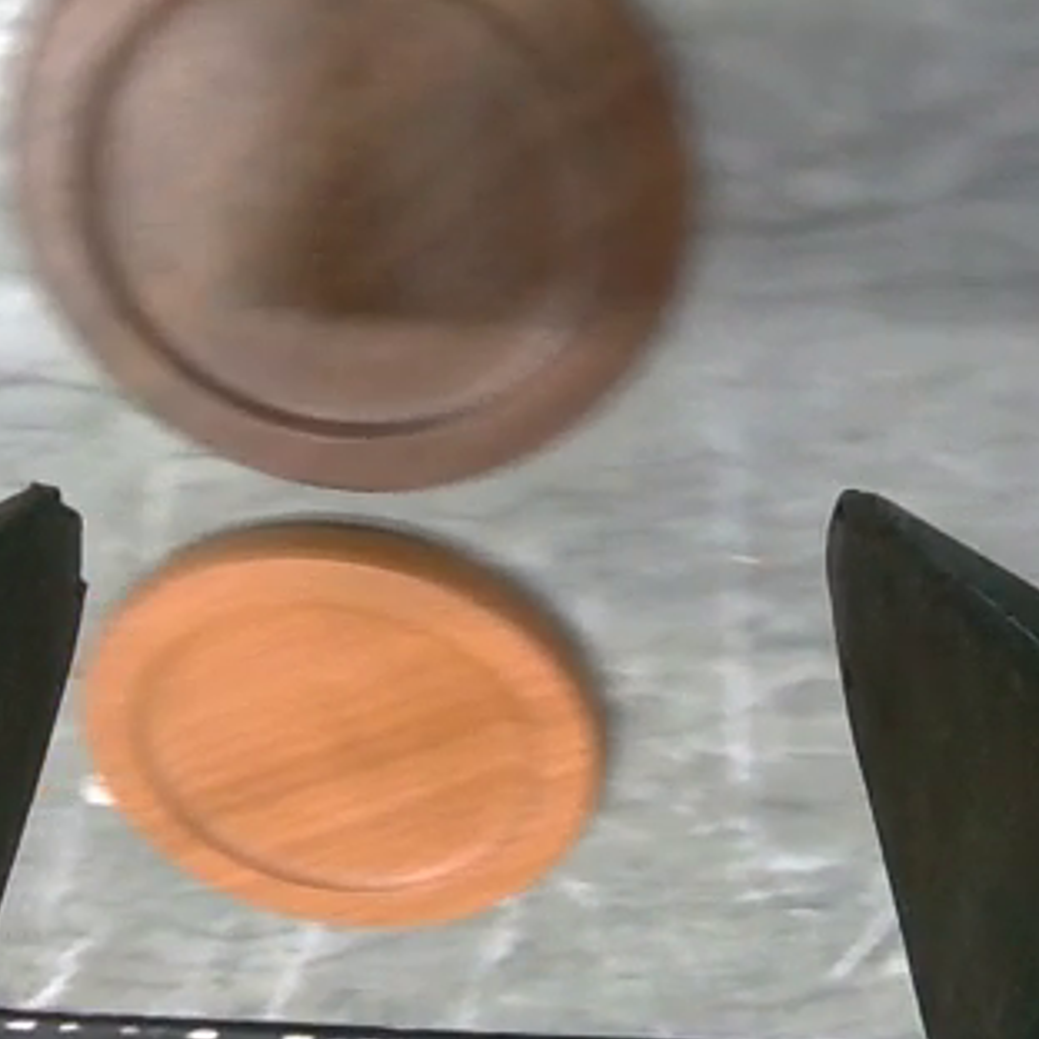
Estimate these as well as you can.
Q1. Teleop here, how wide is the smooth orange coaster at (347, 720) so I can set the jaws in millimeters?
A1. 89 millimeters

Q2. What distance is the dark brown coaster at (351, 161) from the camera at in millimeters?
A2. 172 millimeters

